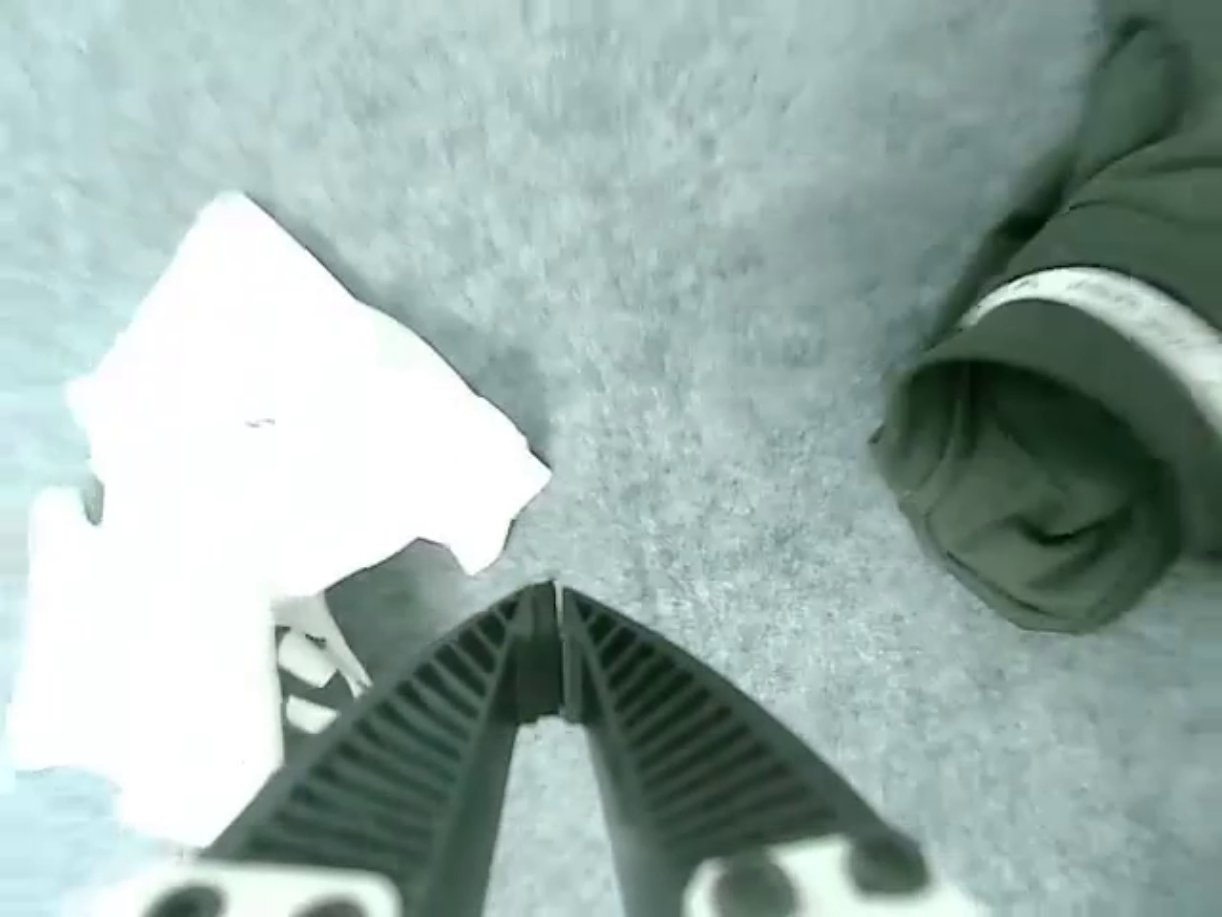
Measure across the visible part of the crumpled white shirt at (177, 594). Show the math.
True size ≈ 18.5 cm
Edge pixels: (37, 767), (397, 324)
Apparent size = √((397 − 37)² + (767 − 324)²) = 571 px
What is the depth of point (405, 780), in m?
0.091
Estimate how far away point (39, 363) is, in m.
0.320
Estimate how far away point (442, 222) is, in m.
0.276
